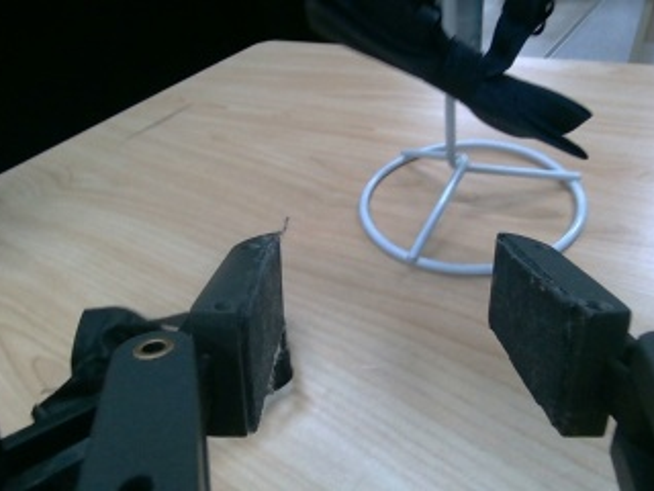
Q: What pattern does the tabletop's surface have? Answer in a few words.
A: Light wood grain
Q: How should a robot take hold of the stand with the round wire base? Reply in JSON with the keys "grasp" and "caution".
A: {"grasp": "close the jaws around the upright post", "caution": "lift slowly and keep it upright so that whatever hangs on it doesn't swing or slip off"}
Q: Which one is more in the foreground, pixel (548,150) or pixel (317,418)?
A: pixel (317,418)
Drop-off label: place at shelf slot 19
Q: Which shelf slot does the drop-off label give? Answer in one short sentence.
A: The label gives shelf slot 19.
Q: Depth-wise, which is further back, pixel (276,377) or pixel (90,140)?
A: pixel (90,140)
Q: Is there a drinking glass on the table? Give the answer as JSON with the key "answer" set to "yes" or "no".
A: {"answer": "no"}
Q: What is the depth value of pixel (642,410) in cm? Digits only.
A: 6.0
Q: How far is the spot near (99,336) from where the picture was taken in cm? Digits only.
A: 22.1
